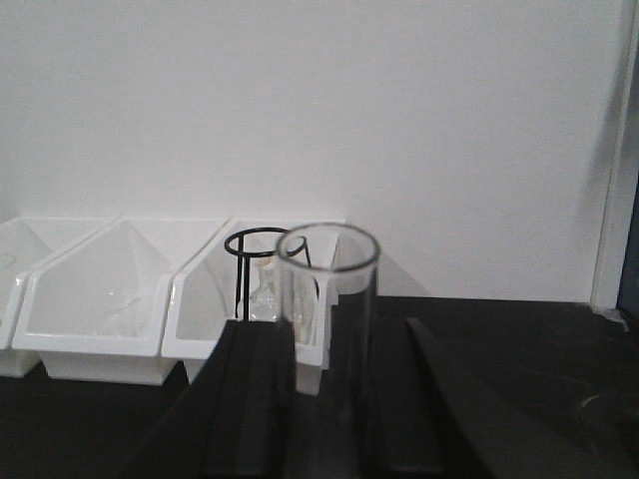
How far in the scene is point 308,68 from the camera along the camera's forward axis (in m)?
0.593

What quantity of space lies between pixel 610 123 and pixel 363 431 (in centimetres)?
60.0

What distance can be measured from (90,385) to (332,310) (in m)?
0.508

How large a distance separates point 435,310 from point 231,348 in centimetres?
56.5

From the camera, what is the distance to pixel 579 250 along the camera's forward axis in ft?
2.034

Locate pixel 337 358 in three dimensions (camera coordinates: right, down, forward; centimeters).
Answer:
(0.4, 2.6, 9.6)

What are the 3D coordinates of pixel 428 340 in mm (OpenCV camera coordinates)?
(23, 25, 103)

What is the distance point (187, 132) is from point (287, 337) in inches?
22.75

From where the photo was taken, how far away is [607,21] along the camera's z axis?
1.756 feet

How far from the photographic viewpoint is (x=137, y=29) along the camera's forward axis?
60.6cm

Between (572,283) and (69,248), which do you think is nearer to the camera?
(69,248)

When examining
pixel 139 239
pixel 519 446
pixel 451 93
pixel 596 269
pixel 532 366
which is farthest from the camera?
pixel 139 239

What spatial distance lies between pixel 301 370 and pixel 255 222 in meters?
0.292

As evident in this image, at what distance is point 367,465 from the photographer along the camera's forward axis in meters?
0.077

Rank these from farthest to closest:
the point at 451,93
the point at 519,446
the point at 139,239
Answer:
1. the point at 139,239
2. the point at 451,93
3. the point at 519,446

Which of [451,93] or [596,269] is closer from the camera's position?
[451,93]

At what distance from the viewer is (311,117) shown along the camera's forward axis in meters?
0.611

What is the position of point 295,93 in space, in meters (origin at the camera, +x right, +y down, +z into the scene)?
(-0.030, -0.158, 0.604)

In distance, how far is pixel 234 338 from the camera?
104 millimetres

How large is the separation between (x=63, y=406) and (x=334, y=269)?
498 mm

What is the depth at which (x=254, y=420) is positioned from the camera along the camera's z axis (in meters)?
0.079

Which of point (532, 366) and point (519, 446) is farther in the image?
point (532, 366)

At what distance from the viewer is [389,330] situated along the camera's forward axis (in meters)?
0.106
